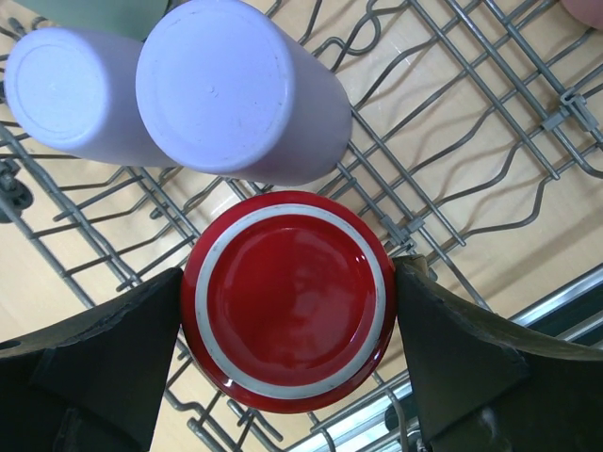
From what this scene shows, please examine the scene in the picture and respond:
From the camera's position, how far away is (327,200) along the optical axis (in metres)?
0.138

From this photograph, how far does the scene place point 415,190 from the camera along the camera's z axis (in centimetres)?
25.5

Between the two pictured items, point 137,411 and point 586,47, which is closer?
point 137,411

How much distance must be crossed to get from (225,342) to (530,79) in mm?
235

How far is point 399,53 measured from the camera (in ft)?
0.792

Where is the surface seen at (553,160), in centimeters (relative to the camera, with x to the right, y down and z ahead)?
(16.0, -4.4, 23.6)

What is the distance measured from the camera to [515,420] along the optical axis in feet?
0.203

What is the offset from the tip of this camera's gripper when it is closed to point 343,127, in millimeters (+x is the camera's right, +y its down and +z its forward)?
(29, -80, 75)

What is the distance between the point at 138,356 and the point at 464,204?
221mm

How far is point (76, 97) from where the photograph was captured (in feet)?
0.531

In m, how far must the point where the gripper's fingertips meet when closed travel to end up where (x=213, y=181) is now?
0.156

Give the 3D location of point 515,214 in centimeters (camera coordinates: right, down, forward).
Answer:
(14.2, -1.0, 24.7)

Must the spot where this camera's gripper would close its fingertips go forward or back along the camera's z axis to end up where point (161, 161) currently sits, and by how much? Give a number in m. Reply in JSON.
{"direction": "forward", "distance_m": 0.082}

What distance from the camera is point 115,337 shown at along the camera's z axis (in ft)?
0.312

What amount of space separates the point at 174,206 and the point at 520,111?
0.249 metres

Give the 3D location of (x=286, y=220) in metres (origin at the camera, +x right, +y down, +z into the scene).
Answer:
(-0.006, -0.003, 0.135)

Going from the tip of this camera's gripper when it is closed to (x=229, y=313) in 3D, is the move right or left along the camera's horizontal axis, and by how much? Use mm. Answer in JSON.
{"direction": "left", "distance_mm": 21}

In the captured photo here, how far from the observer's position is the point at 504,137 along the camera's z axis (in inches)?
9.42

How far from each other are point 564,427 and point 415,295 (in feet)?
0.208

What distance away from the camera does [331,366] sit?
5.20 inches

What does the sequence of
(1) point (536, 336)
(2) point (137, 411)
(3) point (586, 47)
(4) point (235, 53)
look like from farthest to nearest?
(3) point (586, 47), (4) point (235, 53), (2) point (137, 411), (1) point (536, 336)

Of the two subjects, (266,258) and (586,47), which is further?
(586,47)

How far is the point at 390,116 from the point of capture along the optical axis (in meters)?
0.250

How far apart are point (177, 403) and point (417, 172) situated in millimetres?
210

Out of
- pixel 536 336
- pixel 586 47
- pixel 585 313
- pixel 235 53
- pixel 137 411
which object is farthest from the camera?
pixel 585 313

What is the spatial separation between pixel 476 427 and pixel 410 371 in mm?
51

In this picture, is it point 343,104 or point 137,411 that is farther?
point 343,104
